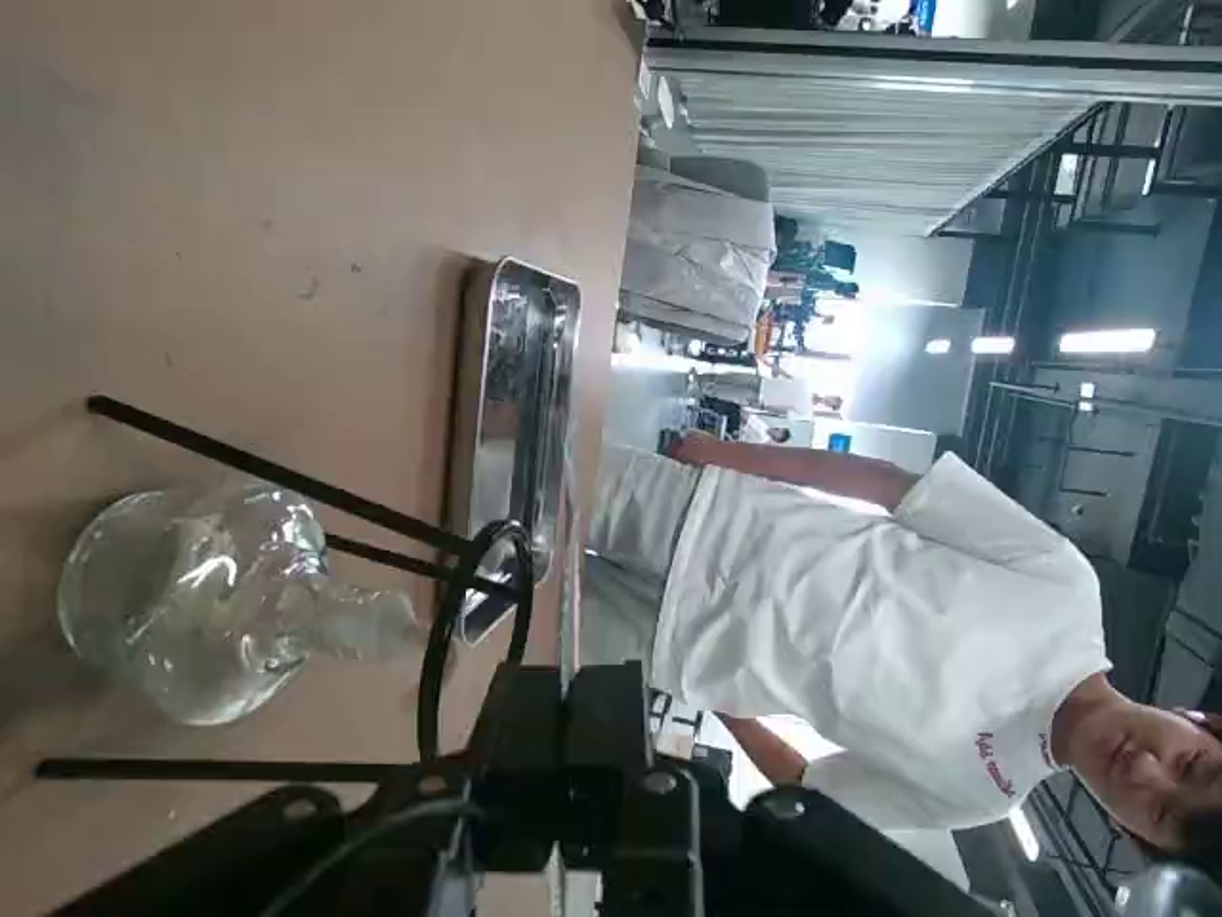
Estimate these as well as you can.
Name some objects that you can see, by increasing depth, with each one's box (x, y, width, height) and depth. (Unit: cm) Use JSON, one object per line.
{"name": "clear glass flask", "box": [59, 481, 367, 243], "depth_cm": 21.7}
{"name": "silver metal tray", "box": [447, 258, 133, 384], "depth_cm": 56.4}

